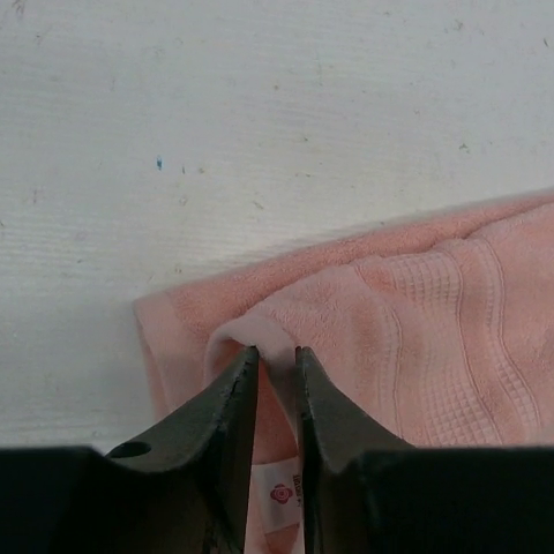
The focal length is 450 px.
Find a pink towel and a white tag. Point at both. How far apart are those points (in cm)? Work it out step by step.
Pink towel: at (501, 322), depth ≈ 21.3 cm
White tag: at (278, 487), depth ≈ 18.6 cm
Offset across the image ≈ 12.4 cm
Depth offset = 21.3 − 18.6 = 2.7 cm
Total distance = √(offset across the image² + depth offset²) = √(12.4² + 2.7²) = 12.7 cm
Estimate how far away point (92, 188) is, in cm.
19.0
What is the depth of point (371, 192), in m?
0.227
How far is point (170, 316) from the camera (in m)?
0.190
